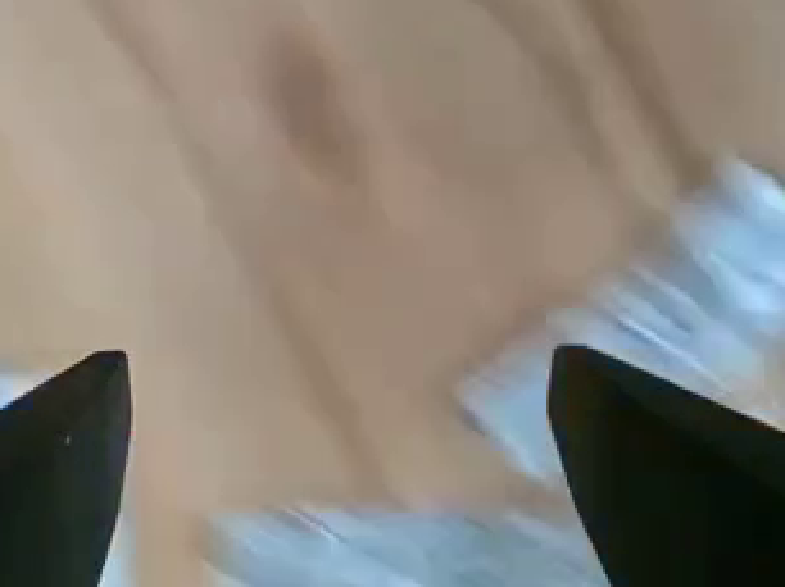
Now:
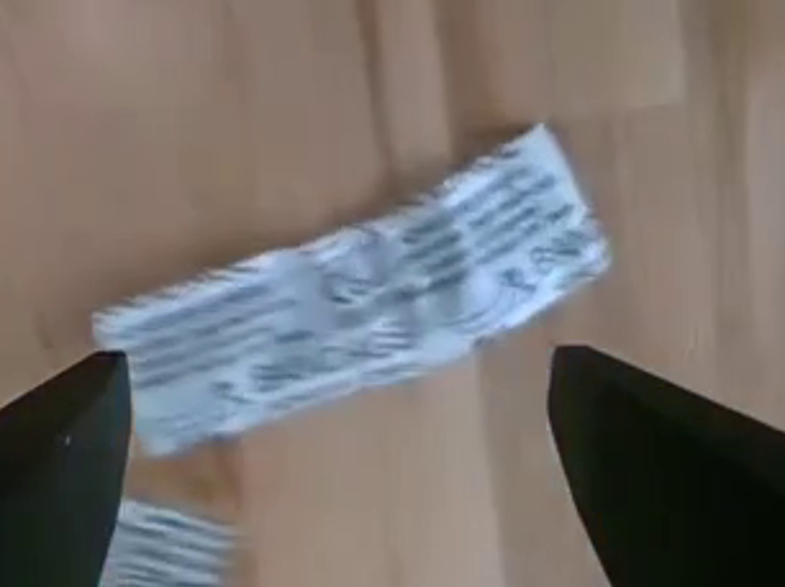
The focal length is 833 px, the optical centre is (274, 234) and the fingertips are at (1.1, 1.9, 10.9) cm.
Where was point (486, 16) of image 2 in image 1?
[669, 93]
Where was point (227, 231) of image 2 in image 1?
[531, 297]
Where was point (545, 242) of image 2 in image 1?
out of view
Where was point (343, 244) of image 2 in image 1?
[615, 290]
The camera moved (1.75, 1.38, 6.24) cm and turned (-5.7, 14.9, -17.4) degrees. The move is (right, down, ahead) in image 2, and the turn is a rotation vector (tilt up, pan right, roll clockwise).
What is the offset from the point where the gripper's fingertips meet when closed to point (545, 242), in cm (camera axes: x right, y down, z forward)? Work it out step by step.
In image 1: out of view, so can't triangulate
Depth: about 14.1 cm
Right of the camera = (x - centre x) * depth / focal length = (545 - 274) * 14.1 / 833 = 4.6 cm
Down from the camera = (y - centre y) * depth / focal length = (242 - 234) * 14.1 / 833 = 0.1 cm
From the fingertips = (right, down, depth) - fingertips = (4.6, 0.1, 14.1) - (1.1, 1.9, 10.9) = (3.5, -1.8, 3.2) cm
Would closing now pinch that exact spot? no
